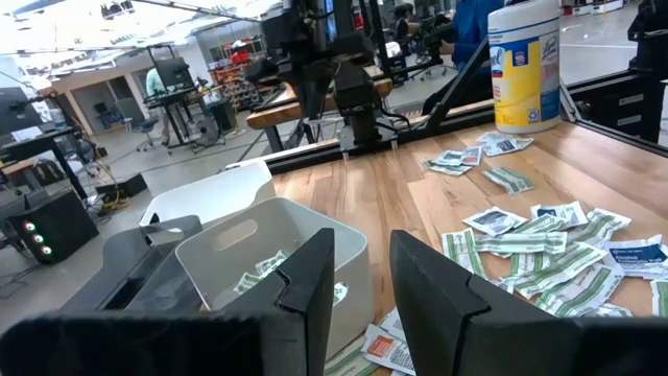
### Quick one: the spot at <443, 226> nearer the lens than the spot at <61, 220>?
yes

### Work out how far the spot at <591, 256> is from the camera's viewpoint.
29.1 cm

### What depth does the camera see the spot at <99, 167> at?
367.2 cm

